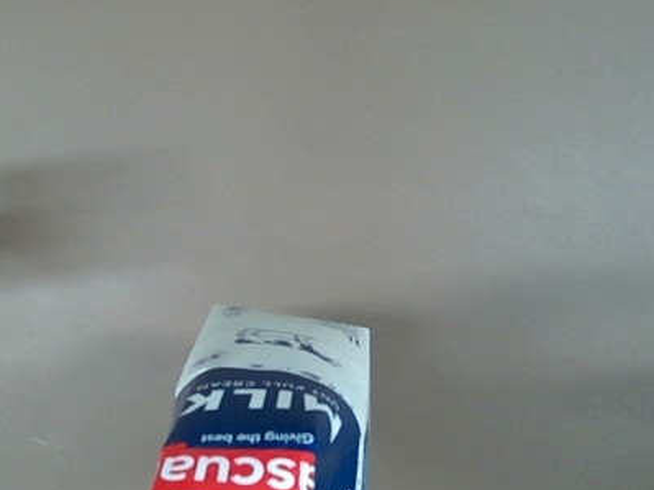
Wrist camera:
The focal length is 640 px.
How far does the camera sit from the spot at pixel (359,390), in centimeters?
~18.2 centimeters
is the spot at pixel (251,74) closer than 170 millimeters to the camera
no
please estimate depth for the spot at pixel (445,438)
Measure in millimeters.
~418 millimeters
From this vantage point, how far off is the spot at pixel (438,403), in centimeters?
~41.9 centimeters
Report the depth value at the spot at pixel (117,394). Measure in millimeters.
~400 millimeters
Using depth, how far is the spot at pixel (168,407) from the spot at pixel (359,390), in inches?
~10.1 inches
